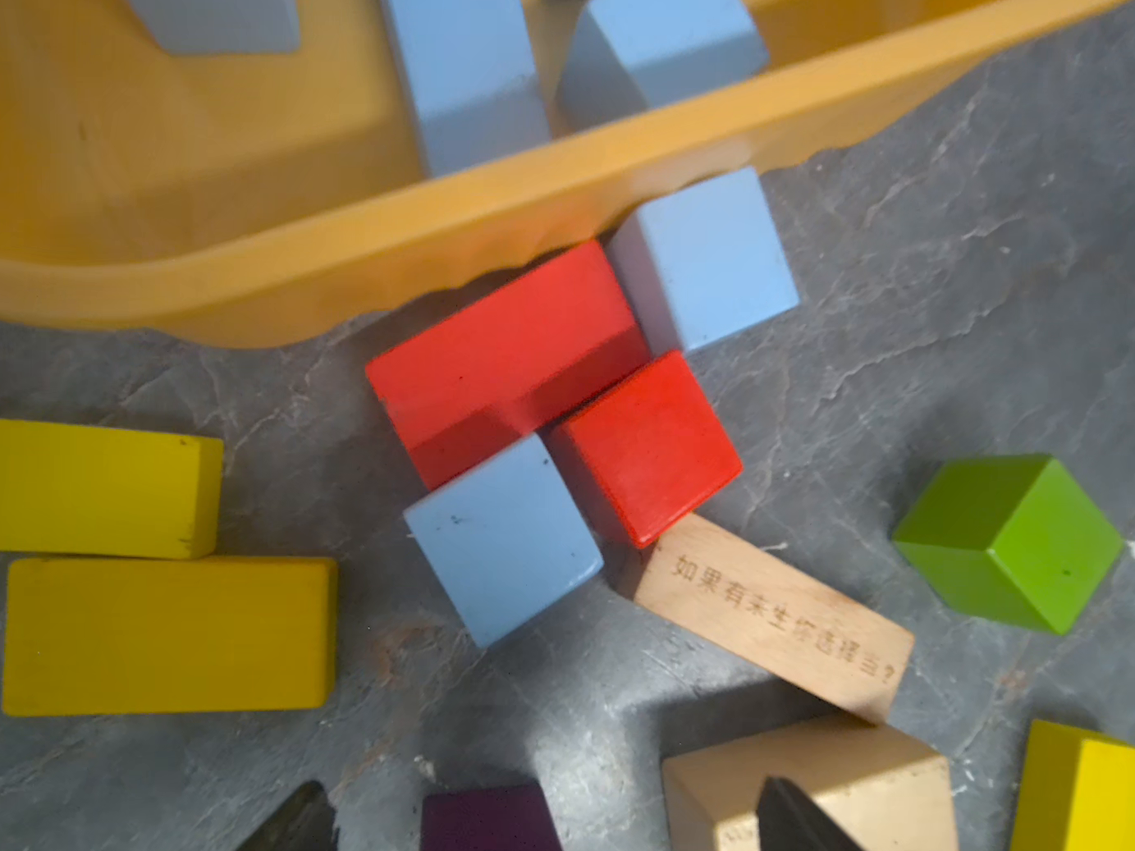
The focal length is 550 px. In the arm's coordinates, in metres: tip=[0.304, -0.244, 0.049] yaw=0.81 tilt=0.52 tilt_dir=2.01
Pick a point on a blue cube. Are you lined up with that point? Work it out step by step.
Blue cube: at (459, 25)
Spot straight below the gripper: (509, 697)
Offset right in the image ~ -0.013 m
Offset up in the image ~ 0.141 m
Image right, in the arm's axes = (cos(yaw), sin(yaw)) = (cos(0.81), sin(0.81)) = (0.689, 0.724)
Image up, in the arm's axes = (-sin(yaw), cos(yaw)) = (-0.724, 0.689)
Move = offset right * image right + offset up * image up = -0.013 * (0.689, 0.724) + 0.141 * (-0.724, 0.689) = (-0.111, 0.088) m
New position = tip + move = (0.304, -0.244) + (-0.111, 0.088) = (0.193, -0.156) m
Length of the move = sqrt((-0.111)**2 + 0.088**2) = 0.142 m
Lined up (within 0.02 m)? 0.142 >= 0.02, so no
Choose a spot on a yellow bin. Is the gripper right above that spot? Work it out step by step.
Yellow bin: at (53, 176)
Spot straight below the gripper: (509, 697)
Offset right in the image ~ -0.096 m
Offset up in the image ~ 0.109 m
Image right, in the arm's axes = (cos(yaw), sin(yaw)) = (cos(0.81), sin(0.81)) = (0.689, 0.724)
Image up, in the arm's axes = (-sin(yaw), cos(yaw)) = (-0.724, 0.689)
Move = offset right * image right + offset up * image up = -0.096 * (0.689, 0.724) + 0.109 * (-0.724, 0.689) = (-0.145, 0.006) m
New position = tip + move = (0.304, -0.244) + (-0.145, 0.006) = (0.159, -0.238) m
Length of the move = sqrt((-0.145)**2 + 0.006**2) = 0.145 m
Lined up (within 0.02 m)? 0.145 >= 0.02, so no
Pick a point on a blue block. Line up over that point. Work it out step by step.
Blue block: at (502, 534)
Spot straight below the gripper: (509, 697)
Offset right in the image ~ -0.005 m
Offset up in the image ~ 0.040 m
Image right, in the arm's axes = (cos(yaw), sin(yaw)) = (cos(0.81), sin(0.81)) = (0.689, 0.724)
Image up, in the arm's axes = (-sin(yaw), cos(yaw)) = (-0.724, 0.689)
Move = offset right * image right + offset up * image up = -0.005 * (0.689, 0.724) + 0.040 * (-0.724, 0.689) = (-0.032, 0.024) m
New position = tip + move = (0.304, -0.244) + (-0.032, 0.024) = (0.272, -0.220) m
Length of the move = sqrt((-0.032)**2 + 0.024**2) = 0.040 m
Lined up to begin with (within 0.02 m)? 0.040 >= 0.02, so no
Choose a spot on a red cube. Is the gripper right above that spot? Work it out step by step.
Red cube: at (644, 452)
Spot straight below the gripper: (509, 697)
Offset right in the image ~ 0.024 m
Offset up in the image ~ 0.056 m
Image right, in the arm's axes = (cos(yaw), sin(yaw)) = (cos(0.81), sin(0.81)) = (0.689, 0.724)
Image up, in the arm's axes = (-sin(yaw), cos(yaw)) = (-0.724, 0.689)
Move = offset right * image right + offset up * image up = 0.024 * (0.689, 0.724) + 0.056 * (-0.724, 0.689) = (-0.024, 0.056) m
New position = tip + move = (0.304, -0.244) + (-0.024, 0.056) = (0.280, -0.188) m
Length of the move = sqrt((-0.024)**2 + 0.056**2) = 0.061 m
Lined up (within 0.02 m)? 0.061 >= 0.02, so no
